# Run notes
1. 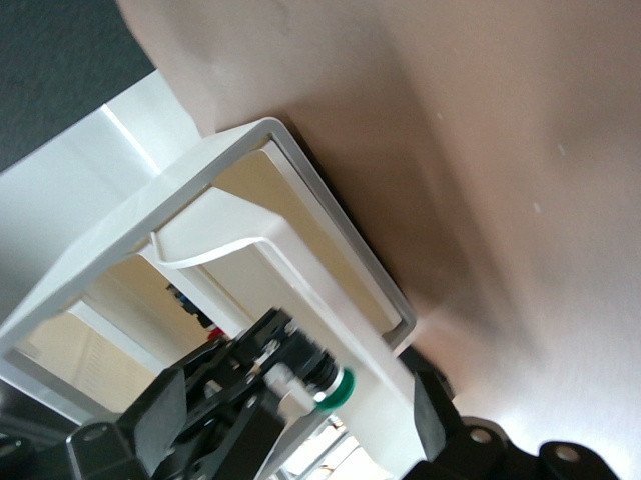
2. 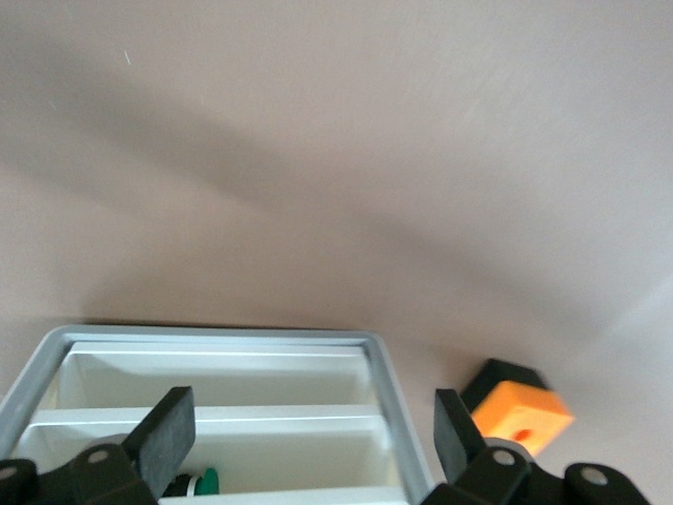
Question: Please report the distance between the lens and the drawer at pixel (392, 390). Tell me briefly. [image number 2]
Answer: Somewhere near 335 mm.

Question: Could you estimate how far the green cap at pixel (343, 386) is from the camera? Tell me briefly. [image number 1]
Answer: Somewhere near 215 mm.

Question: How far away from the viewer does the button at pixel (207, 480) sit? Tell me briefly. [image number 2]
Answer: Around 318 mm.

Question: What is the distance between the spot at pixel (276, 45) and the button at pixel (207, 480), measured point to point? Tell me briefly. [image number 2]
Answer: Looks like 322 mm.

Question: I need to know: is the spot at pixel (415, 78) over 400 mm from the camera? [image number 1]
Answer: no

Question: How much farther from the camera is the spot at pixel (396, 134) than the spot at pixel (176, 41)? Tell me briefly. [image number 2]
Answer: It's 48 mm farther away.

